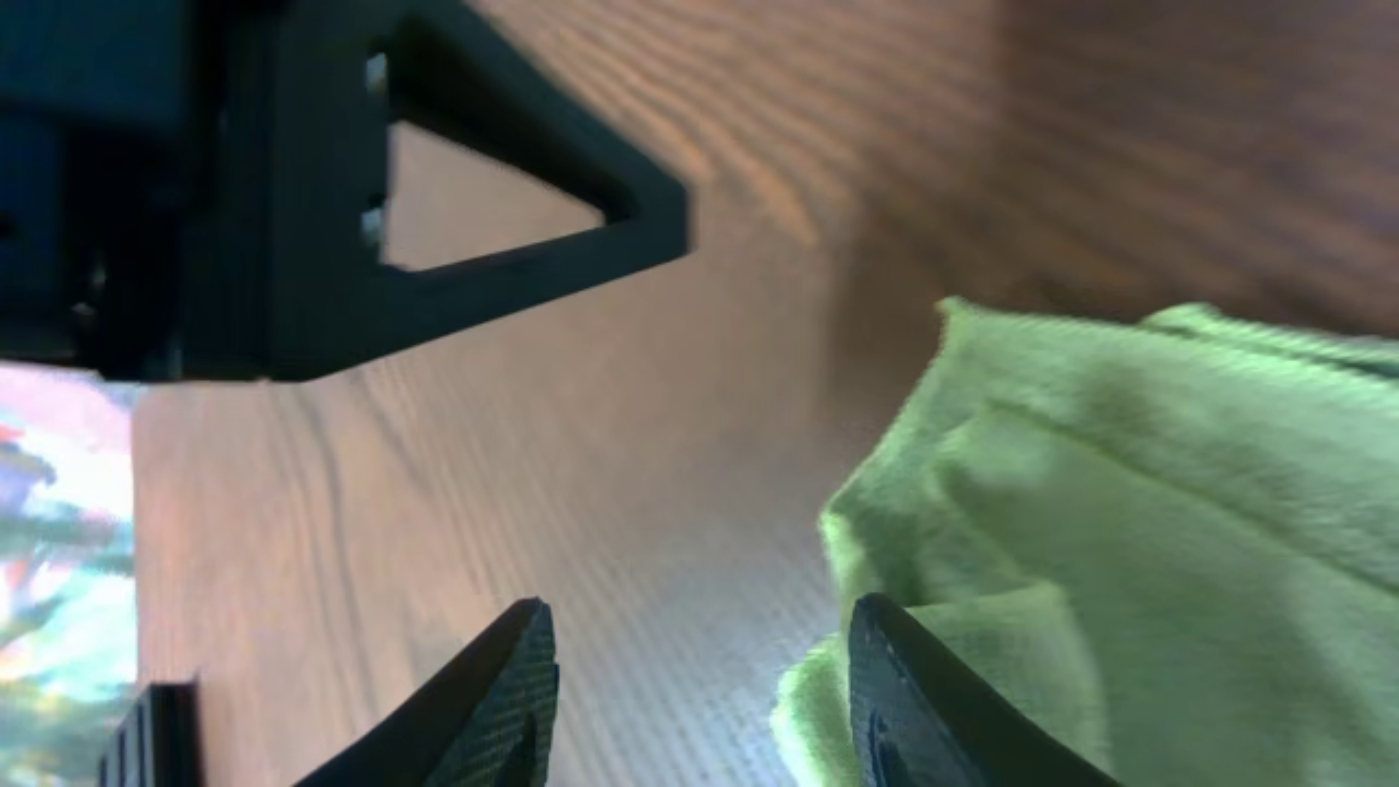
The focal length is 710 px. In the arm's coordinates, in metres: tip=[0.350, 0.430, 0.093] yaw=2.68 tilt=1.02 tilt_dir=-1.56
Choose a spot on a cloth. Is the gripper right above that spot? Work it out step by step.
Cloth: pixel (1115, 510)
Spot straight below the gripper: (940, 679)
Offset right in the image ~ 0.044 m
Offset up in the image ~ 0.032 m
Image right, in the arm's axes = (cos(yaw), sin(yaw)) = (cos(2.68), sin(2.68)) = (-0.895, 0.445)
Image up, in the arm's axes = (-sin(yaw), cos(yaw)) = (-0.445, -0.895)
Move = offset right * image right + offset up * image up = 0.044 * (-0.895, 0.445) + 0.032 * (-0.445, -0.895) = (-0.054, -0.009) m
Target = tip + move = (0.350, 0.430) + (-0.054, -0.009) = (0.296, 0.421) m
Distance to move = sqrt((-0.054)**2 + (-0.009)**2) = 0.055 m
Lined up (within 0.02 m)? 0.055 >= 0.02, so no
